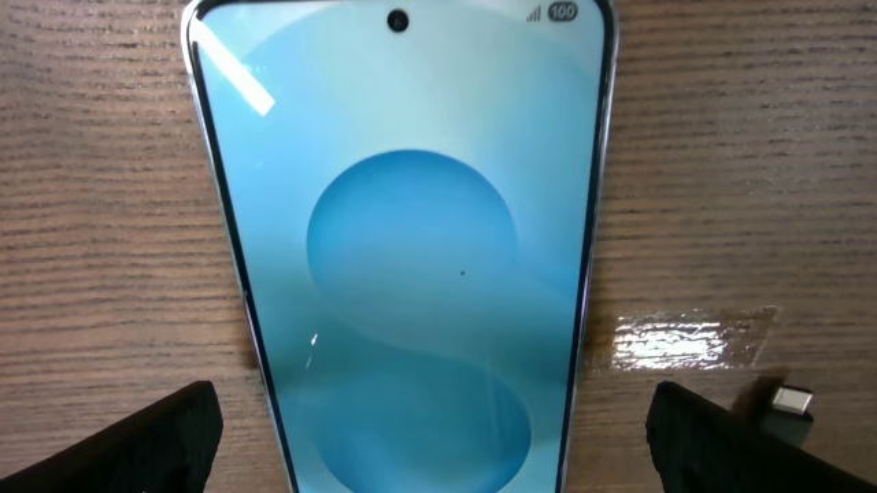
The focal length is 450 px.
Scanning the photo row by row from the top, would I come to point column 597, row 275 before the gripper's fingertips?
yes
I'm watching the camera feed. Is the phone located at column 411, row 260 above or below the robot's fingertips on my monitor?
above
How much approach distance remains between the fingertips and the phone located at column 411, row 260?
0.8 cm
